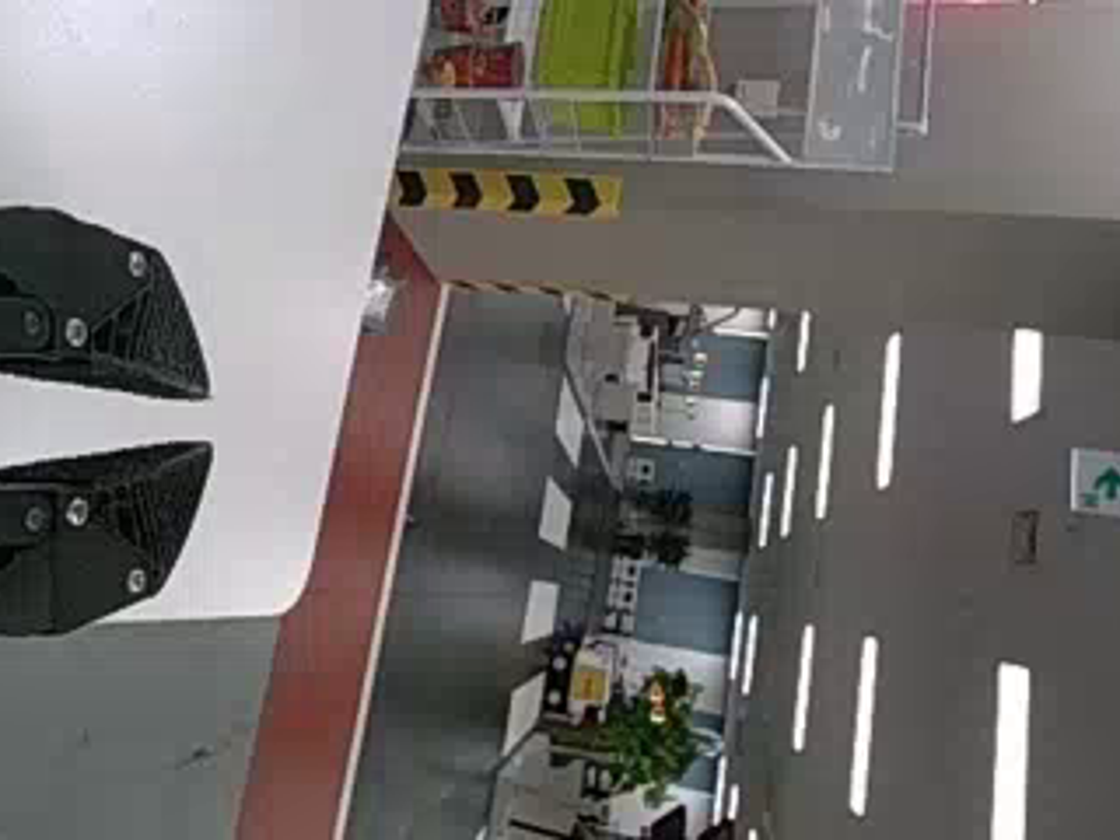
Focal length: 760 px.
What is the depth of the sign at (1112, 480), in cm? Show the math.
Real size ≈ 22.4 cm
Opposite edges: (1109, 517), (1115, 454)
Apparent size = sqrt((1115 - 1109)^2 + (517 - 454)^2) = 63 px
Depth = focal length * real size / apparent size = 760 * 22.4 / 63 = 270.2 cm
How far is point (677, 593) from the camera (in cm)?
1157.9
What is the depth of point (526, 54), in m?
1.887
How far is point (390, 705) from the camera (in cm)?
340.8
